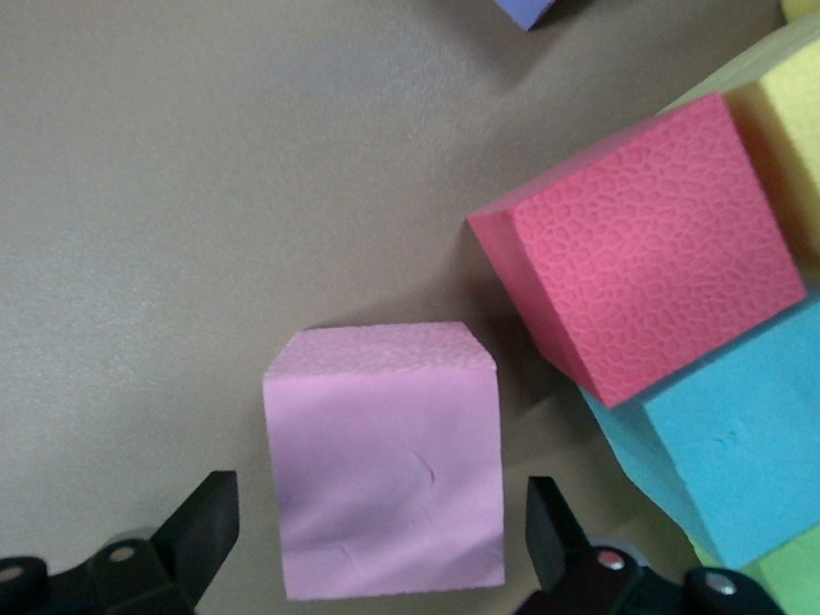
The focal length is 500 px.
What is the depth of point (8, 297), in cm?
17.4
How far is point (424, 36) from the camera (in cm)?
16.9
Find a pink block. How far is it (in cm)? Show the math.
Location: (382, 413)
Opposite edges: (273, 467), (500, 451)
Size in the image = sqrt((500 - 273)^2 + (467 - 451)^2) = 228 px
Real size ≈ 5.9 cm
Depth = focal length * real size / size in the image = 500 * 5.9 / 228 = 12.9 cm
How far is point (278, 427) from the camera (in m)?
0.125
